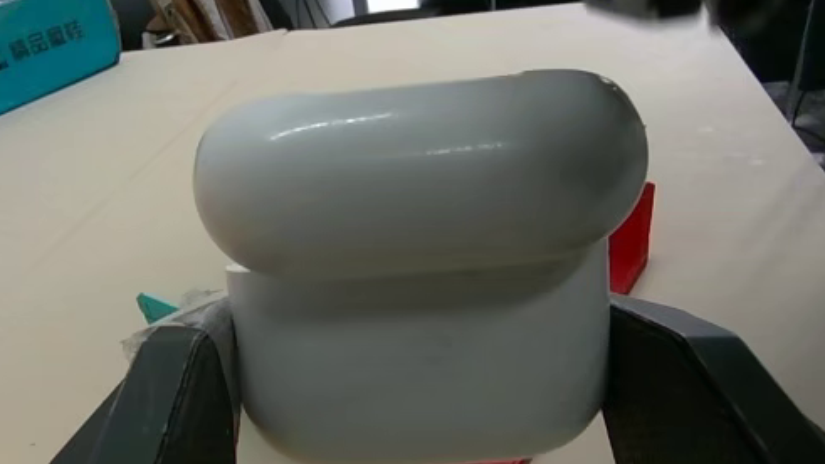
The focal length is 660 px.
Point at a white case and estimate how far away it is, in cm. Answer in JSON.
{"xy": [420, 266], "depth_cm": 7.7}
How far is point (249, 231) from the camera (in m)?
0.075
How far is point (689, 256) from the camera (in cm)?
28.1
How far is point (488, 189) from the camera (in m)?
0.071
